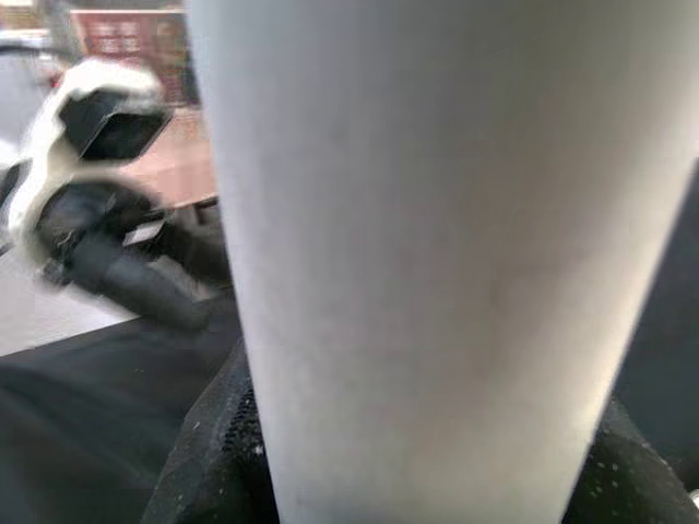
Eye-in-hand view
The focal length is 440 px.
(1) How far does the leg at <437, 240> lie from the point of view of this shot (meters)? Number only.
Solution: 0.045
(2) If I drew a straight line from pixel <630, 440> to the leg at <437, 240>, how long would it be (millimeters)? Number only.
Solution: 47
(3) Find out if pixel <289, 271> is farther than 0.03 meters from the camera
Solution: yes
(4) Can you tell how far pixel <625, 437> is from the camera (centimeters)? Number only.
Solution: 6.4
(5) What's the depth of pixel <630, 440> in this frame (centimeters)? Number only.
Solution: 6.4
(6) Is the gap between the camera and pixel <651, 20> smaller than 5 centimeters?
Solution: yes
